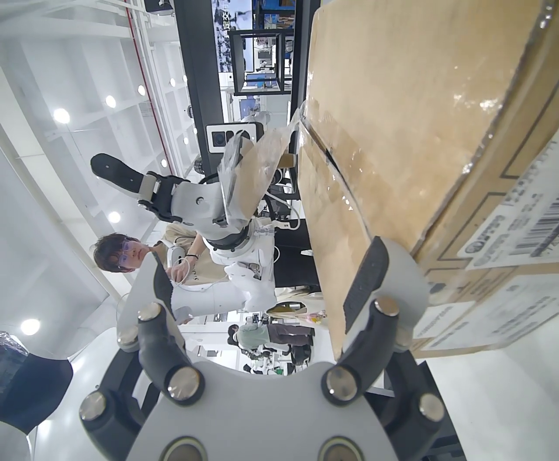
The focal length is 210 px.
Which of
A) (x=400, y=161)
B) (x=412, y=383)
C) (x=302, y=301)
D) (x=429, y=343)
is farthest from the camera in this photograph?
(x=302, y=301)

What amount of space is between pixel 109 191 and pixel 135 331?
5.33 meters

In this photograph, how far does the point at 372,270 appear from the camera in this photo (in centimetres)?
8.7

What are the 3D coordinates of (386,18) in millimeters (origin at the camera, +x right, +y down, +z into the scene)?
(52, -97, 87)

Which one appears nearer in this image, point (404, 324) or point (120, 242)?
point (404, 324)

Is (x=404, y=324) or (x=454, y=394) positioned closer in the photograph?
(x=404, y=324)

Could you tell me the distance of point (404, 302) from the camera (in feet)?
0.25

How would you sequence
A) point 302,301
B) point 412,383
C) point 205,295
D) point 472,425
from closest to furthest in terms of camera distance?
point 412,383, point 472,425, point 205,295, point 302,301

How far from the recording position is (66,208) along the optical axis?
129.60 inches

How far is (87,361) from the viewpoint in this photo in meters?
0.38

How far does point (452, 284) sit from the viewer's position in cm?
10.0

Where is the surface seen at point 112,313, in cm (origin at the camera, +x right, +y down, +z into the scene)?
(-318.9, 164.5, 409.2)

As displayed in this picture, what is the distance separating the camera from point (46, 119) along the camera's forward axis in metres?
2.97

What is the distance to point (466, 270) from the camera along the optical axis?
0.09 meters

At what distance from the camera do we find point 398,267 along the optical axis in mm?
81

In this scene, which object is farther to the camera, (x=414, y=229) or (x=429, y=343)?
(x=429, y=343)

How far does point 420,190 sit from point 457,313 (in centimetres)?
9.7

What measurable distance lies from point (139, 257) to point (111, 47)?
5598mm

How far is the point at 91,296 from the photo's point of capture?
4.07 m

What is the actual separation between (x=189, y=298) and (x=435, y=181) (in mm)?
590

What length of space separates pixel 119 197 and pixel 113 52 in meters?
3.06

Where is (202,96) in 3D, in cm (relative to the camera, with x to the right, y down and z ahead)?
(-22.7, -43.0, 65.8)
